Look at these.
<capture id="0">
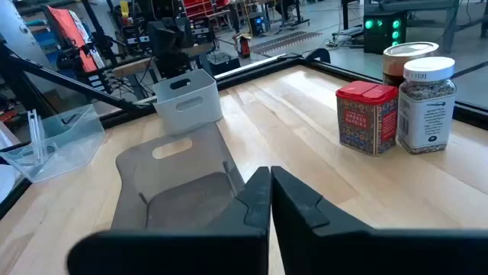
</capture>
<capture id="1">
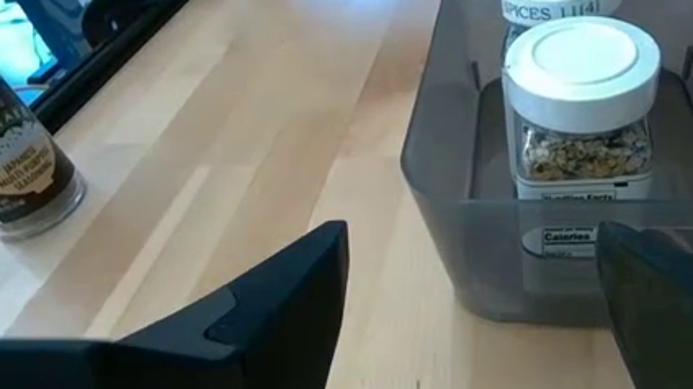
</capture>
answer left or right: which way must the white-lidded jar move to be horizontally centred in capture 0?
left
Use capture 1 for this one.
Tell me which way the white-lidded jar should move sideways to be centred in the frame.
left
